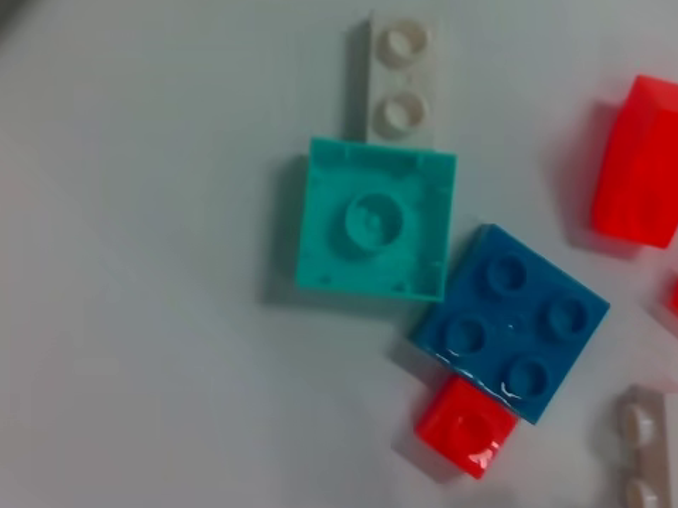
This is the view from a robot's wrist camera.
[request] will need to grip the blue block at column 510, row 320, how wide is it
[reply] about 32 millimeters
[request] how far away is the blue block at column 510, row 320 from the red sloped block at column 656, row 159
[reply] about 46 millimeters
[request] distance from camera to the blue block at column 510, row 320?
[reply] about 186 millimeters
